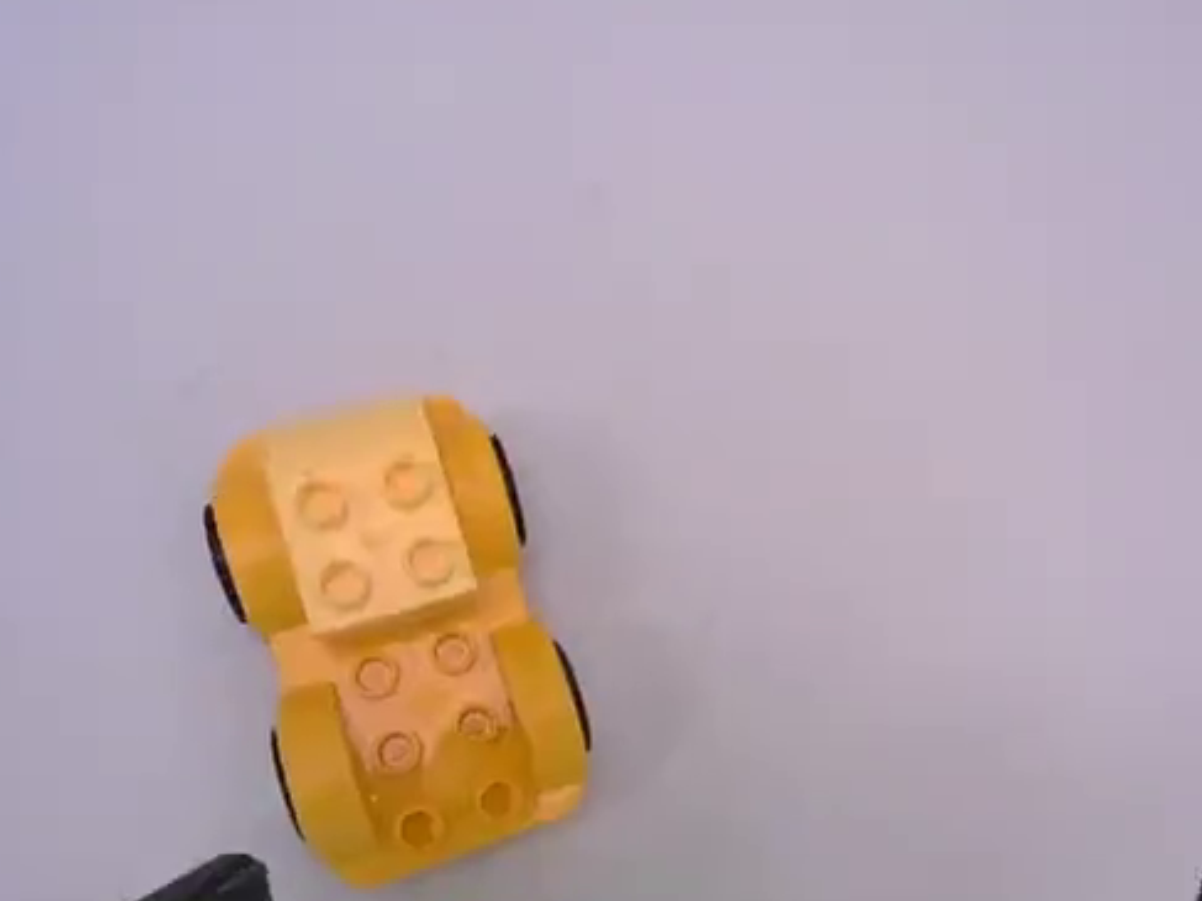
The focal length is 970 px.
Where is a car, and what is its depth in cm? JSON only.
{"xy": [366, 531], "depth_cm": 18.3}
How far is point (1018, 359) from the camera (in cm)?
27.6
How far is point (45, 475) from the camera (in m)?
0.206
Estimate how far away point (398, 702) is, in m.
0.194
